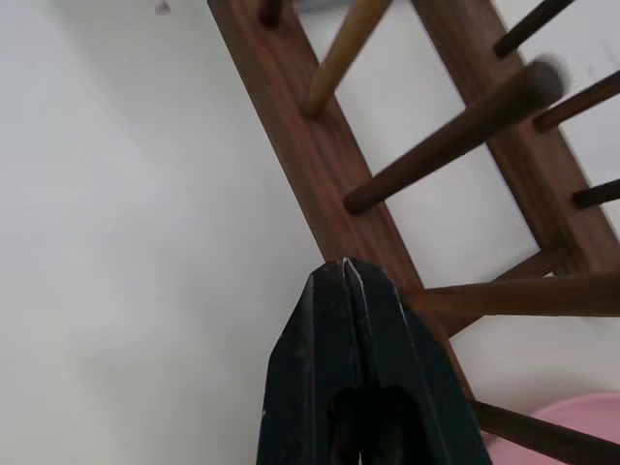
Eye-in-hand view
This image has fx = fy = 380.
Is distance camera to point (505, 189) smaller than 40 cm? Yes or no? yes
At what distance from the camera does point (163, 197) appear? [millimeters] I'd say 148 mm.
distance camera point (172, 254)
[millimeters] Its depth is about 145 mm.
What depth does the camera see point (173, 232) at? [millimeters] The camera is 147 mm from point (173, 232).
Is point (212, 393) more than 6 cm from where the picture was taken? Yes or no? yes
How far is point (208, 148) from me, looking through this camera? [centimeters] I'd estimate 15.5 cm.
